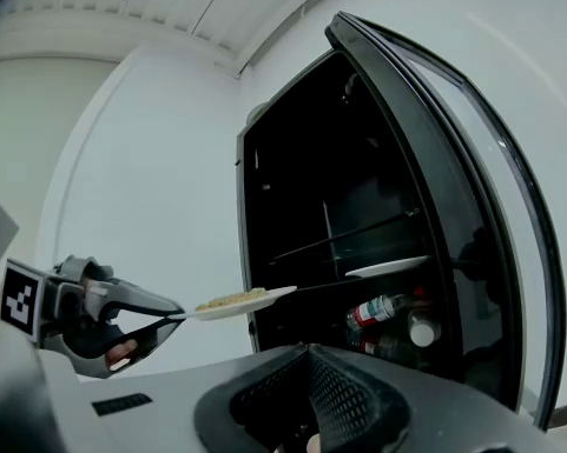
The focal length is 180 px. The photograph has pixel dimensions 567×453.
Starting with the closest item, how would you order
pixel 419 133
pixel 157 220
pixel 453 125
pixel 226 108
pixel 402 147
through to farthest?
pixel 453 125, pixel 419 133, pixel 402 147, pixel 157 220, pixel 226 108

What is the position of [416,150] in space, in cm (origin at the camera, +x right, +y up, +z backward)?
(11.0, 7.1, -12.5)

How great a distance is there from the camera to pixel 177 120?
0.978m

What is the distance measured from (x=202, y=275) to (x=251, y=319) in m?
0.564

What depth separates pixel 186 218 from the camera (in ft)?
2.750

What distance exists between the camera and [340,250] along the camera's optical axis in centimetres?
53.5

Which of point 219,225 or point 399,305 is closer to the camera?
point 399,305

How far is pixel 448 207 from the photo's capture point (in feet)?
0.323

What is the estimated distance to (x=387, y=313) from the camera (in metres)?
0.345

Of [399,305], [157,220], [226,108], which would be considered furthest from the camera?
[226,108]

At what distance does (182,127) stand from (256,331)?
1.189 metres

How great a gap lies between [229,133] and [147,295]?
1.287 meters

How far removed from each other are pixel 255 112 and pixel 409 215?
440 mm

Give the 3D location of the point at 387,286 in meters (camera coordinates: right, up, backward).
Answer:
(0.266, -0.150, -0.389)

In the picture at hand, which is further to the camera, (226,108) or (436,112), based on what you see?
(226,108)

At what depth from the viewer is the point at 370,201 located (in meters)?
0.490

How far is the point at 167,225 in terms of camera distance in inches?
30.28

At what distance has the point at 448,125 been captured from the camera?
3.69 inches

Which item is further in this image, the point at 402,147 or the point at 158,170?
the point at 158,170

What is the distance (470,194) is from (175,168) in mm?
1094

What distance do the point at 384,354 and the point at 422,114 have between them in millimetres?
473

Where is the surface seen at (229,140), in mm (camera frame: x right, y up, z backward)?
(-373, 588, -1183)

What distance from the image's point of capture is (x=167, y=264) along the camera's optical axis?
0.706 m
